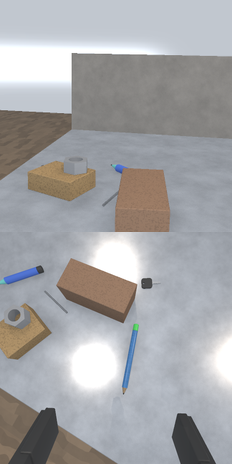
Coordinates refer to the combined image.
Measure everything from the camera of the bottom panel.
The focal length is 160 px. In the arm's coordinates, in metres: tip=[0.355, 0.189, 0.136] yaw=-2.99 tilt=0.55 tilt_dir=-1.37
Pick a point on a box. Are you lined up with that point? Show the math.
Box: at (97, 290)
Going straight down, the gripper lands at: (119, 392)
Gap right in the image ~ -0.047 m
Gap up in the image ~ 0.189 m
Image right, in the arm's axes = (cos(yaw), sin(yaw)) = (cos(-2.99), sin(-2.99)) = (-0.989, -0.151)
Image up, in the arm's axes = (-sin(yaw), cos(yaw)) = (0.151, -0.989)
Move = gap right * image right + gap up * image up = -0.047 * (-0.989, -0.151) + 0.189 * (0.151, -0.989) = (0.075, -0.180) m
Target = tip + move = (0.355, 0.189) + (0.075, -0.180) = (0.430, 0.009) m
Distance to move = sqrt(0.075**2 + (-0.180)**2) = 0.195 m
Lined up (within 0.02 m)? 0.195 >= 0.02, so no
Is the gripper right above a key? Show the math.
Key: at (148, 283)
Going straight down, the gripper lands at: (119, 392)
Gap right in the image ~ 0.056 m
Gap up in the image ~ 0.240 m
Image right, in the arm's axes = (cos(yaw), sin(yaw)) = (cos(-2.99), sin(-2.99)) = (-0.989, -0.151)
Image up, in the arm's axes = (-sin(yaw), cos(yaw)) = (0.151, -0.989)
Move = gap right * image right + gap up * image up = 0.056 * (-0.989, -0.151) + 0.240 * (0.151, -0.989) = (-0.019, -0.246) m
Target = tip + move = (0.355, 0.189) + (-0.019, -0.246) = (0.336, -0.057) m
Distance to move = sqrt((-0.019)**2 + (-0.246)**2) = 0.247 m
Lined up (within 0.02 m)? 0.247 >= 0.02, so no
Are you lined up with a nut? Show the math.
Nut: at (13, 314)
Going straight down, the gripper lands at: (119, 392)
Gap right in the image ~ -0.215 m
Gap up in the image ~ 0.144 m
Image right, in the arm's axes = (cos(yaw), sin(yaw)) = (cos(-2.99), sin(-2.99)) = (-0.989, -0.151)
Image up, in the arm's axes = (-sin(yaw), cos(yaw)) = (0.151, -0.989)
Move = gap right * image right + gap up * image up = -0.215 * (-0.989, -0.151) + 0.144 * (0.151, -0.989) = (0.234, -0.110) m
Target = tip + move = (0.355, 0.189) + (0.234, -0.110) = (0.589, 0.079) m
Distance to move = sqrt(0.234**2 + (-0.110)**2) = 0.259 m
Lined up (within 0.02 m)? 0.259 >= 0.02, so no
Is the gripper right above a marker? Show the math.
Marker: at (130, 357)
Going straight down, the gripper lands at: (119, 392)
Gap right in the image ~ 0.020 m
Gap up in the image ~ 0.071 m
Image right, in the arm's axes = (cos(yaw), sin(yaw)) = (cos(-2.99), sin(-2.99)) = (-0.989, -0.151)
Image up, in the arm's axes = (-sin(yaw), cos(yaw)) = (0.151, -0.989)
Move = gap right * image right + gap up * image up = 0.020 * (-0.989, -0.151) + 0.071 * (0.151, -0.989) = (-0.009, -0.073) m
Target = tip + move = (0.355, 0.189) + (-0.009, -0.073) = (0.346, 0.116) m
Distance to move = sqrt((-0.009)**2 + (-0.073)**2) = 0.074 m
Lined up (within 0.02 m)? 0.074 >= 0.02, so no
